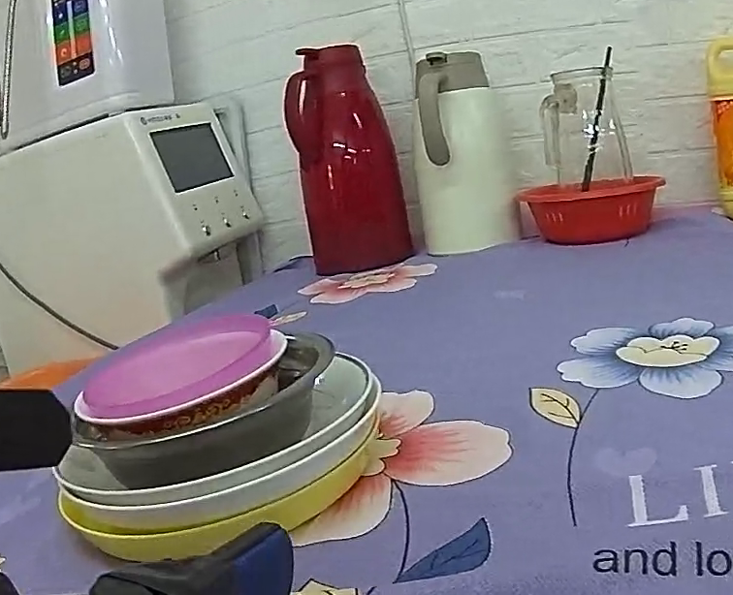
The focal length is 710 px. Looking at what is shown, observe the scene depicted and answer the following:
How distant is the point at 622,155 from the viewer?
81.3cm

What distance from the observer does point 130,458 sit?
0.957ft

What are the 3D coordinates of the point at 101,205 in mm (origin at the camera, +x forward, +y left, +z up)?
(970, 378, 130)

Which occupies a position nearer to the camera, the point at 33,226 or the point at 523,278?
the point at 523,278

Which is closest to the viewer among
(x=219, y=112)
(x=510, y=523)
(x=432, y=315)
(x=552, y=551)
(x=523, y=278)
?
(x=552, y=551)

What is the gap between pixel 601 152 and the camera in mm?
826

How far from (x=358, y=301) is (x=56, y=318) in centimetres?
58.6

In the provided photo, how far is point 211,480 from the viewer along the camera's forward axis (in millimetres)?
281

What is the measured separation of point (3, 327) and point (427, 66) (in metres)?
0.795

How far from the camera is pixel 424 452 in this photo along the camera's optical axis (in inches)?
14.04

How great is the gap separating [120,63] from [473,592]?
3.038 ft

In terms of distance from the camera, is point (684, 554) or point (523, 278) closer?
point (684, 554)

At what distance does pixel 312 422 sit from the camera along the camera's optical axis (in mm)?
323

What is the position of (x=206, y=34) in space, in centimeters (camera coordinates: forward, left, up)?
(111.5, 27.7, 42.6)

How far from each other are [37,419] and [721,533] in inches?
8.78

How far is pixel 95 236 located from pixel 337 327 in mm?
516

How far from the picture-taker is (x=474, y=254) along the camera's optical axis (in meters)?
0.852

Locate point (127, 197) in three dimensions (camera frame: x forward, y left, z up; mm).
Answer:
(950, 331, 138)

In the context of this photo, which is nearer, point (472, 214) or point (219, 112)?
point (472, 214)

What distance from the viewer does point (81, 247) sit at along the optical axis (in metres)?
1.001

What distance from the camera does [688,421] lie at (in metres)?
0.321

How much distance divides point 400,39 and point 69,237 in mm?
558

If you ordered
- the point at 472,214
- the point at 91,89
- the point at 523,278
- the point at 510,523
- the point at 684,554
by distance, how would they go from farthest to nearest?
the point at 91,89 → the point at 472,214 → the point at 523,278 → the point at 510,523 → the point at 684,554
